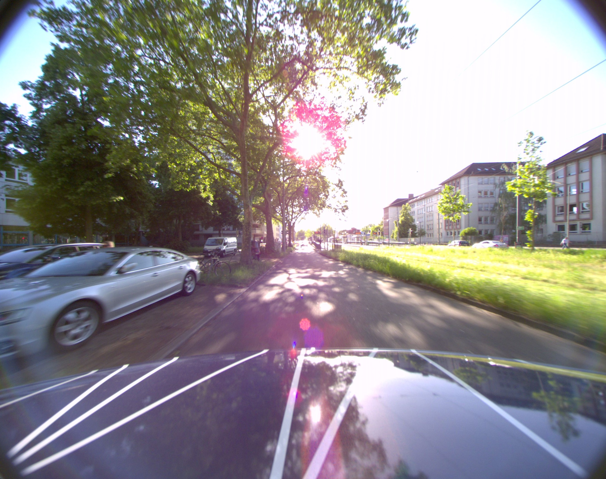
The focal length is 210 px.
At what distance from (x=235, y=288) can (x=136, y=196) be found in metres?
16.7

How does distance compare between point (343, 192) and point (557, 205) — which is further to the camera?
point (557, 205)

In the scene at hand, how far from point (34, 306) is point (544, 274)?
13.0 meters

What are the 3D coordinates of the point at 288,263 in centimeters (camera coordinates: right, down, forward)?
(-113, 161, 1573)

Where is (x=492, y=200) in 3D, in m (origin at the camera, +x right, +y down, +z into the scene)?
(46.43, -10.18, 52.47)

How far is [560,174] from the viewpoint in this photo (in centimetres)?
3716

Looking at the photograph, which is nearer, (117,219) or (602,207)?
(117,219)

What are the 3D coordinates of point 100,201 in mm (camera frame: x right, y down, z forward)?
(-13561, -2711, 14167)

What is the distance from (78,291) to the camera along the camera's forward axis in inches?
125

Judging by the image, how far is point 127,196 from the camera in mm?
19342

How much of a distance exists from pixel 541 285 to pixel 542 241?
156ft

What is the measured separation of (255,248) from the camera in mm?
14409

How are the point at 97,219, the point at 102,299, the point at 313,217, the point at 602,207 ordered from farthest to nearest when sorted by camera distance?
the point at 313,217 → the point at 602,207 → the point at 97,219 → the point at 102,299

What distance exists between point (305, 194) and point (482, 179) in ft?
159

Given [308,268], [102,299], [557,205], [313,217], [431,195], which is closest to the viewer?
[102,299]

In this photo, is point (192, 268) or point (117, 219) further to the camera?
point (117, 219)

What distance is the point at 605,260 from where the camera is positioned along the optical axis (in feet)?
33.8

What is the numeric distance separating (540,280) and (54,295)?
39.6ft

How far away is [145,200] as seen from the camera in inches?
752

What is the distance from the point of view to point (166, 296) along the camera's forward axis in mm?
4789

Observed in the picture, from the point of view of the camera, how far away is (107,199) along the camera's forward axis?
568 inches

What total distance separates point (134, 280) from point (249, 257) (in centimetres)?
752

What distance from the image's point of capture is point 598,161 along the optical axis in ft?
105
